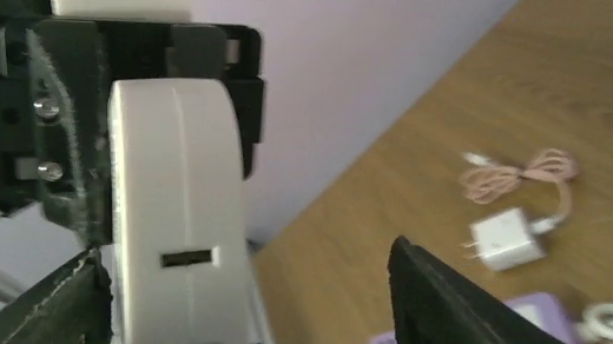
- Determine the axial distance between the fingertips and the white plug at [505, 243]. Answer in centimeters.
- 22.5 cm.
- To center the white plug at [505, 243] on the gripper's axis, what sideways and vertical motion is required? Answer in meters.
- Right: 0.214 m, down: 0.194 m.
